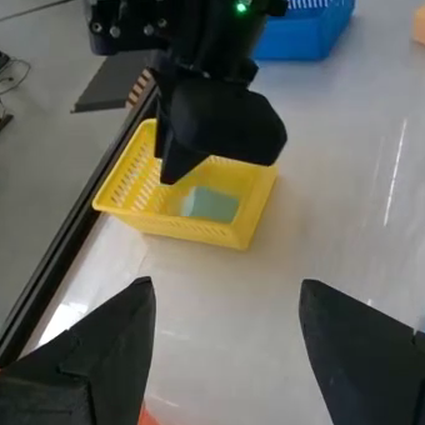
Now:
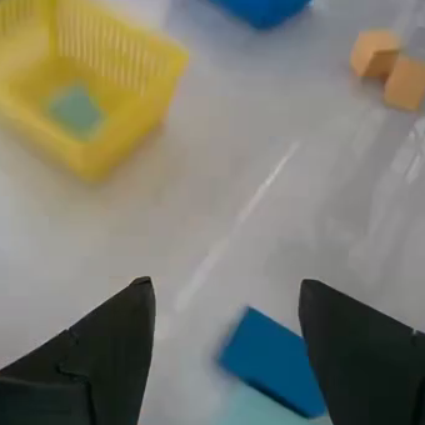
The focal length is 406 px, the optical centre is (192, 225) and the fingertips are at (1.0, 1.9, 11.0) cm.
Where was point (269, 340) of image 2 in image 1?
out of view
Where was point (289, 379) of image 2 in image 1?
out of view
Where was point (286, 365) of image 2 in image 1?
out of view
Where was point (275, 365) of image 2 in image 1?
out of view
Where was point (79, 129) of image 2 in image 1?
[221, 215]
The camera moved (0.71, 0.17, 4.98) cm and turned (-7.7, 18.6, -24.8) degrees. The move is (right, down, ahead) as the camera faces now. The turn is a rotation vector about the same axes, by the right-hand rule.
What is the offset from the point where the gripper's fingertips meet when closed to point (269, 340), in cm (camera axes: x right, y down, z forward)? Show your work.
Same point in image 1: out of view, so can't triangulate
Depth by eye ≈ 21.9 cm
Right of the camera = (x − centre x) × depth / focal length = (269 − 192) × 21.9 / 406 = 4.2 cm
Down from the camera = (y − centre y) × depth / focal length = (340 − 225) × 21.9 / 406 = 6.2 cm
From the fingertips = (right, down, depth) − fingertips = (4.2, 6.2, 21.9) − (1.0, 1.9, 11.0) = (3.2, 4.3, 10.9) cm
Between the fingers? no
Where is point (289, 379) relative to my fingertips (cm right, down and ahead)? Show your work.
Same point in image 1: out of view, so can't triangulate
Depth by eye ≈ 21.1 cm
Right of the camera = (x − centre x) × depth / focal length = (289 − 192) × 21.1 / 406 = 5.0 cm
Down from the camera = (y − centre y) × depth / focal length = (379 − 225) × 21.1 / 406 = 8.0 cm
From the fingertips = (right, down, depth) − fingertips = (5.0, 8.0, 21.1) − (1.0, 1.9, 11.0) = (4.0, 6.1, 10.1) cm
Between the fingers? no
